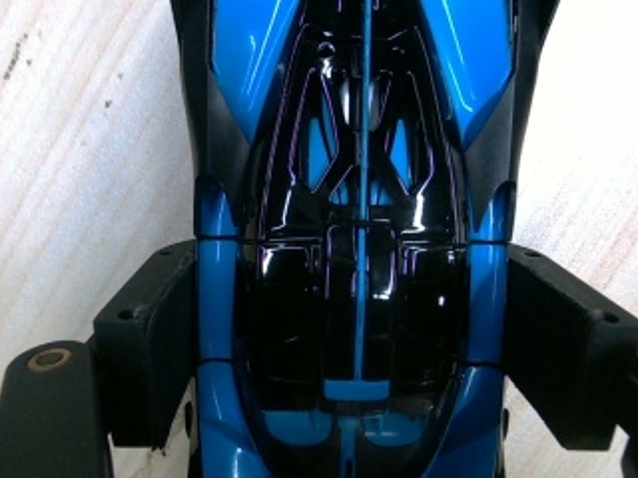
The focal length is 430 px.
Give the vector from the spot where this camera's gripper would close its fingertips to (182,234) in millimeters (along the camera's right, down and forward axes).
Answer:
(-41, -9, -3)

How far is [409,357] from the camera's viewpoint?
0.076m

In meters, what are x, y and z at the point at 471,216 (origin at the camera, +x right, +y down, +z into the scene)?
(0.026, -0.004, 0.075)

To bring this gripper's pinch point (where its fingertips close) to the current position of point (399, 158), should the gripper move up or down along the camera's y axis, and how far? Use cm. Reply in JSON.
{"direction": "up", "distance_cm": 2.1}

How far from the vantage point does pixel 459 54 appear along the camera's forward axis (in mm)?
71

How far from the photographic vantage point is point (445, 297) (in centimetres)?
7.6

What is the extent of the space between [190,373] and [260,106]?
49mm

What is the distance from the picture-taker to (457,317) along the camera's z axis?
76 mm

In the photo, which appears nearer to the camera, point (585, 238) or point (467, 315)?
point (467, 315)

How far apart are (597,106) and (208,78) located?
0.305 ft

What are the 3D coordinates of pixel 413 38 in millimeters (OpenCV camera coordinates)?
(16, -33, 72)

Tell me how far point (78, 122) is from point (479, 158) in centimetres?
9.7

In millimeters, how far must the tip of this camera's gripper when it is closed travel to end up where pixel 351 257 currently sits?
42

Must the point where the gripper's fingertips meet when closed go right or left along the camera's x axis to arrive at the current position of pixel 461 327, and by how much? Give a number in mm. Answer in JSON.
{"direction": "right", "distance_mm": 19}

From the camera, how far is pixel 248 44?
0.071 meters

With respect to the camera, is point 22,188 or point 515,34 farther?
point 22,188

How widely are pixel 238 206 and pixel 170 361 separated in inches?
1.10

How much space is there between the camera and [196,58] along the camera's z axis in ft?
0.236

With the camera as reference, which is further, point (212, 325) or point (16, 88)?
point (16, 88)

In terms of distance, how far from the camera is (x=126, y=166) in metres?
0.110

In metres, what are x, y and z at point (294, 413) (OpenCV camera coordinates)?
(-0.004, 0.031, 0.076)

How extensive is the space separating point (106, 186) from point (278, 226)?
0.061 m

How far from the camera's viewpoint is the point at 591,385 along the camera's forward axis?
6.6 centimetres

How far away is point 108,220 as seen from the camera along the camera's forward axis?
11.1 cm
